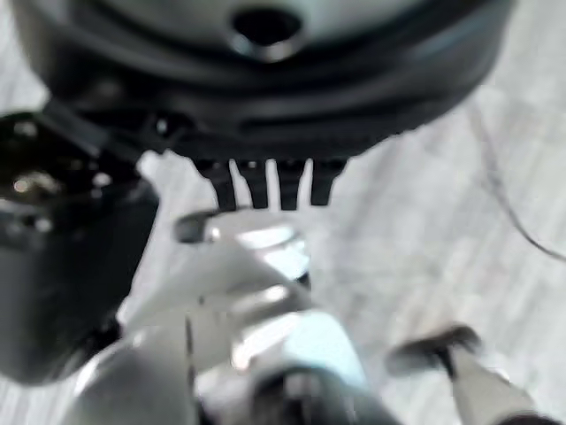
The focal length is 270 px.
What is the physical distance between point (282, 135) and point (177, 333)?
0.364 feet

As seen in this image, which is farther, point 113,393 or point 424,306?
point 424,306

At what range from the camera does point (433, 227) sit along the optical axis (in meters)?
0.597

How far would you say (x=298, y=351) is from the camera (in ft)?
0.378

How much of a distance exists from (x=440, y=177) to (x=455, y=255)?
18.0 centimetres

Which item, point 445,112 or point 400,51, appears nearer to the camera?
point 400,51

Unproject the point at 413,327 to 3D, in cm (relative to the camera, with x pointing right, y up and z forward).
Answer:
(30.7, -24.8, 62.6)

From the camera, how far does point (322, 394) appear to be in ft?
0.342

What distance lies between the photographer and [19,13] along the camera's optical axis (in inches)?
1.85

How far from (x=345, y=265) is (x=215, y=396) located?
21.40 inches

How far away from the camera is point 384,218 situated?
1.964 feet

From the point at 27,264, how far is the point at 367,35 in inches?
3.67

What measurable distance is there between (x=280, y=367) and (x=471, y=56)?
0.118m

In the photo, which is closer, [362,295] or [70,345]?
[70,345]

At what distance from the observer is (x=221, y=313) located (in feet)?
0.404

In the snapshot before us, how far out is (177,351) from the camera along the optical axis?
0.380ft

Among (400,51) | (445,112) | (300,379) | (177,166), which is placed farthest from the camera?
(177,166)

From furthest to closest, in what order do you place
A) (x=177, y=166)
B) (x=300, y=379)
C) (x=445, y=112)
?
1. (x=177, y=166)
2. (x=300, y=379)
3. (x=445, y=112)

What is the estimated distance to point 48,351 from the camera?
8.9cm

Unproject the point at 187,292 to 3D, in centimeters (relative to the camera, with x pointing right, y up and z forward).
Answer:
(-5.3, -3.9, 14.8)

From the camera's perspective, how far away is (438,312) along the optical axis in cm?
62.0

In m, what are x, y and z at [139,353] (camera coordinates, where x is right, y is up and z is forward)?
(-0.056, -0.052, 0.104)

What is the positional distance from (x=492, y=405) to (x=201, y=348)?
0.345 ft
